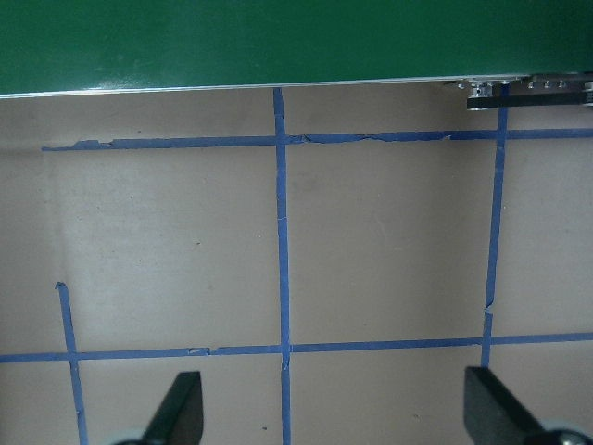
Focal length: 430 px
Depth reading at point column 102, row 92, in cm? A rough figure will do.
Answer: 37 centimeters
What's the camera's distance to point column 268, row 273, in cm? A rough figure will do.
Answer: 49 centimeters
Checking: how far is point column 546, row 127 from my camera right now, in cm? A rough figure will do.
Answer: 47 centimeters
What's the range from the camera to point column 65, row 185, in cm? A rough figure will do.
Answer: 46 centimeters
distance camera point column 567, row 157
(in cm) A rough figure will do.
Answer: 47 centimeters
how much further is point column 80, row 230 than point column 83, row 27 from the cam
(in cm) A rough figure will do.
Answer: 11 centimeters
